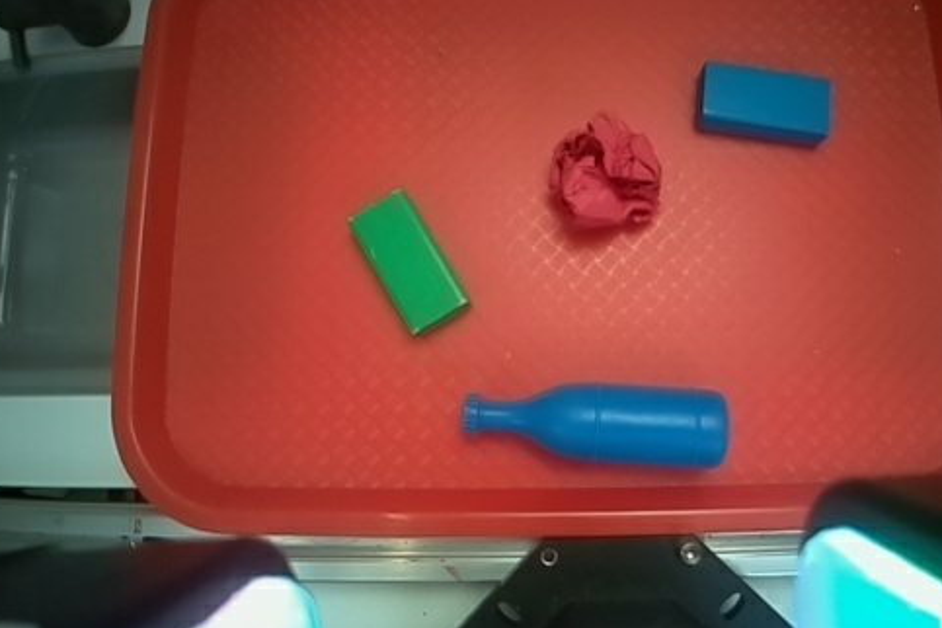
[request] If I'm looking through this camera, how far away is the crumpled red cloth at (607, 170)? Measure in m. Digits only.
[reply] 0.261
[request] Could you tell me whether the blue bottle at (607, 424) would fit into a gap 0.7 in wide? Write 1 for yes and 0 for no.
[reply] 0
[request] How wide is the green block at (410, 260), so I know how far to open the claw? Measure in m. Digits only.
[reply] 0.029
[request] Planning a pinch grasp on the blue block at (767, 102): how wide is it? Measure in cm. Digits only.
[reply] 3.2
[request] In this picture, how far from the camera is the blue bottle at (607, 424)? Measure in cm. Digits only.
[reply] 25.9
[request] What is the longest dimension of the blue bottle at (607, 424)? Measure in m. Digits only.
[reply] 0.110
